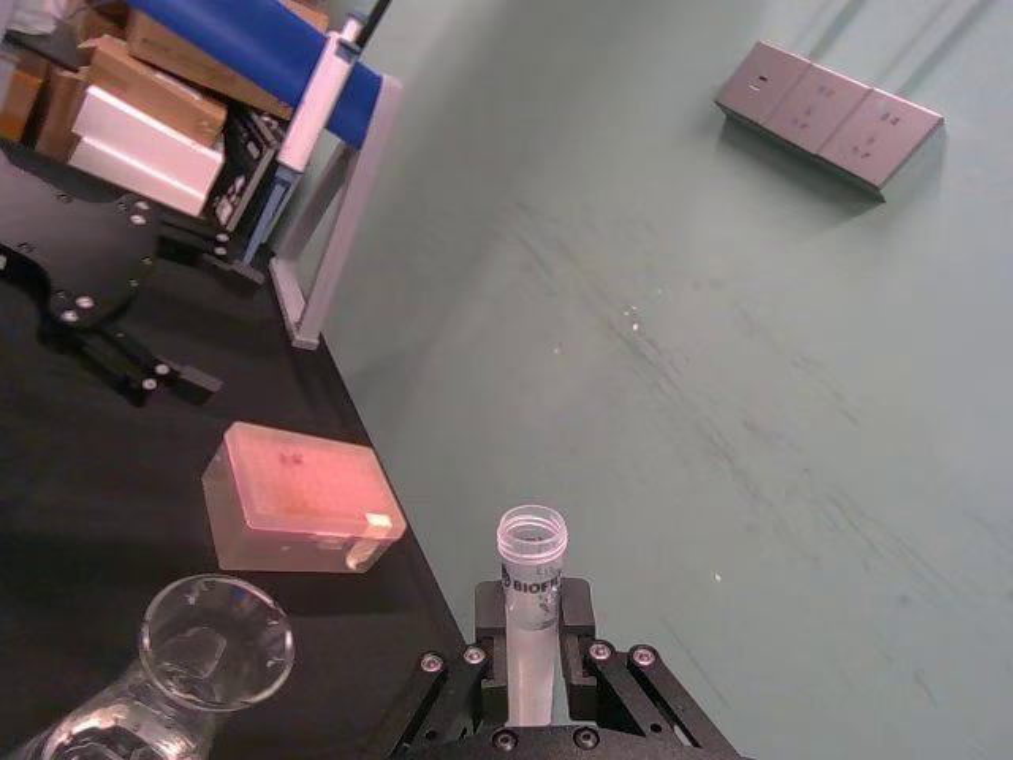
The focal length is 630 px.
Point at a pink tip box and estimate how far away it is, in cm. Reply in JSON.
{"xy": [301, 502], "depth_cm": 39.5}
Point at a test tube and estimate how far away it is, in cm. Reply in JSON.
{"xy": [532, 531], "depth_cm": 14.7}
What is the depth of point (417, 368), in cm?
112.9
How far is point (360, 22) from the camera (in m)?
0.537
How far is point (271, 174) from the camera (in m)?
1.463
